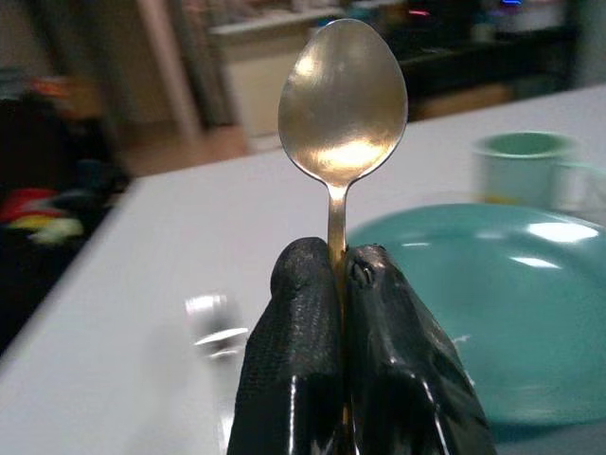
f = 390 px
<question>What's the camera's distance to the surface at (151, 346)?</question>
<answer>29.7 cm</answer>
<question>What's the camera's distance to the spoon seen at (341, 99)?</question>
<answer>12.2 cm</answer>
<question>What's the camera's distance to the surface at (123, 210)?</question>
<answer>58.5 cm</answer>
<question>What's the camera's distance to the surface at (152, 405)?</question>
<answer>25.1 cm</answer>
